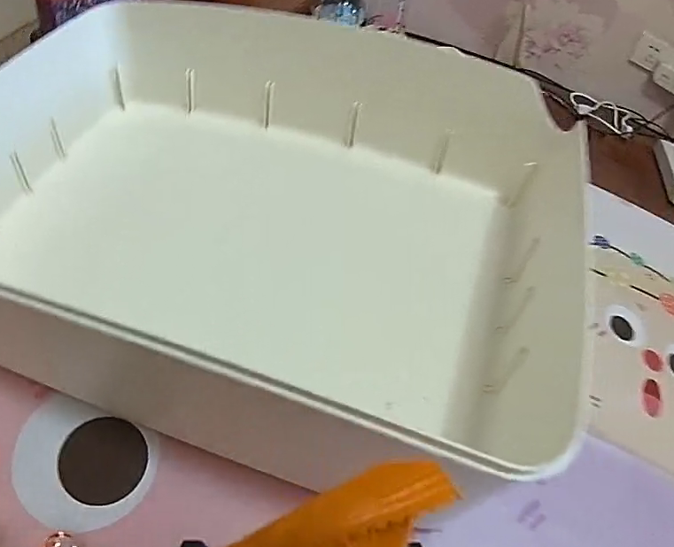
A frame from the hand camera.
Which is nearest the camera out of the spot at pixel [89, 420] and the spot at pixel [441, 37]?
spot at pixel [89, 420]
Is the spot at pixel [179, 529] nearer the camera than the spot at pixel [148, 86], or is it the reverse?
spot at pixel [179, 529]
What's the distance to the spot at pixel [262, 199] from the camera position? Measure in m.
0.311
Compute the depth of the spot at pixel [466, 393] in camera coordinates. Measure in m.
0.238
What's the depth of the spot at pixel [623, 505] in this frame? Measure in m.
0.210
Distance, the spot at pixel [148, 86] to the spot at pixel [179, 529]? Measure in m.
0.303
